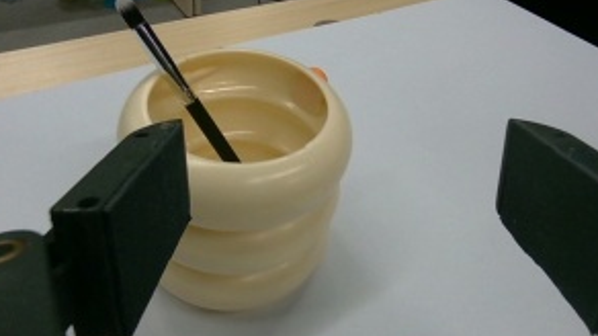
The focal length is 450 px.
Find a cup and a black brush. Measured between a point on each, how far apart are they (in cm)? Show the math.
Cup: at (252, 242), depth ≈ 17.9 cm
Black brush: at (214, 134), depth ≈ 20.2 cm
Gap in the image plane ≈ 4.7 cm
Depth gap = 20.2 - 17.9 = 2.3 cm
Straight-line distance = √(gap in the image plane² + depth gap²) = √(4.7² + 2.3²) = 5.2 cm
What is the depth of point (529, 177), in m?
0.090
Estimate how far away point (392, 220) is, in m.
0.277
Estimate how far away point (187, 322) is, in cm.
21.0
